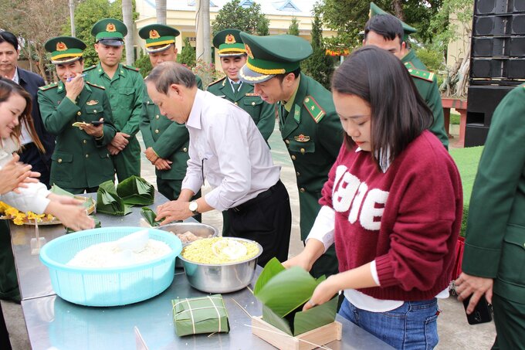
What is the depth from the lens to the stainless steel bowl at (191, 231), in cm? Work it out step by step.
Opposite edges: (158, 229), (216, 229)
Real size parallel to the image plane ≈ 25.3 cm
Apparent size = 216 − 158 = 58 px
Focal length ≈ 490 px
Distance from the camera = focal length × real size ÷ apparent size = 490 × 25.3 ÷ 58 = 213.7 cm
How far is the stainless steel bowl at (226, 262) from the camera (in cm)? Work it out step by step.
Opposite edges: (179, 255), (260, 255)
Real size parallel to the image plane ≈ 27.5 cm
Apparent size = 260 − 179 = 81 px
Distance from the camera = focal length × real size ÷ apparent size = 490 × 27.5 ÷ 81 = 166.4 cm
